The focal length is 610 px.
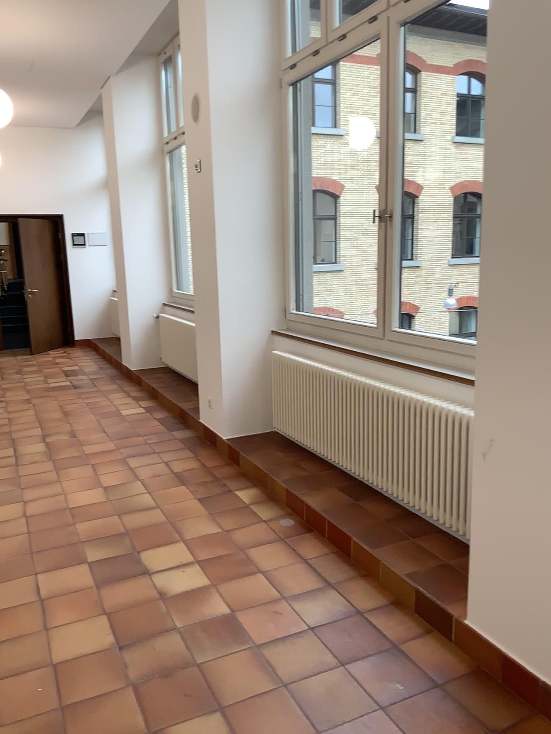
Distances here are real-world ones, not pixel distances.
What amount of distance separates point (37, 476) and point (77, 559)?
1.36 m

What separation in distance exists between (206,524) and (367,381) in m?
1.23

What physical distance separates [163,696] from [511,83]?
2.36m

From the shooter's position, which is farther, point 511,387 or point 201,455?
point 201,455

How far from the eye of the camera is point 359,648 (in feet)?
7.82

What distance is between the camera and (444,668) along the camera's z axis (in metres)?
2.26

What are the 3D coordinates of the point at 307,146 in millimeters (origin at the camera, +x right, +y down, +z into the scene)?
(252, -1638, 4688)

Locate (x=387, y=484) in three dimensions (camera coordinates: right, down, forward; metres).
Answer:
(0.64, 0.71, 3.44)

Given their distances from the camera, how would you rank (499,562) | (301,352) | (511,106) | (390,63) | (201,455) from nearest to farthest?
(511,106) → (499,562) → (390,63) → (301,352) → (201,455)

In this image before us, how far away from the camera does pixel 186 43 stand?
14.7 feet

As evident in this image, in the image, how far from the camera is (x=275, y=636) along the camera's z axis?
2465 millimetres

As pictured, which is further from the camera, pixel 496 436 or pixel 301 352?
pixel 301 352

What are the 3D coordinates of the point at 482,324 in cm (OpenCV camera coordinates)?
(71, -12, 208)

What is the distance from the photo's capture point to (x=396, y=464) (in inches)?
131

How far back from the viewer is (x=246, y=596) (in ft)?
9.06

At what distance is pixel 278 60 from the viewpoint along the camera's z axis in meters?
4.36

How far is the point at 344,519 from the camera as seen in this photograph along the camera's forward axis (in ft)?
10.7

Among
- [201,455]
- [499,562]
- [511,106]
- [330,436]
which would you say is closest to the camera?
[511,106]

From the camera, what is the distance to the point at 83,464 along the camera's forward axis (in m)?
4.47

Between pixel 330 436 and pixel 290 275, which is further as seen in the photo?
pixel 290 275

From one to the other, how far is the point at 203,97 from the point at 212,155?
0.40 meters

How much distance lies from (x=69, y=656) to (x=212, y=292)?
2.92 m

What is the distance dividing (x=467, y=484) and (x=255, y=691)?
1.16 m
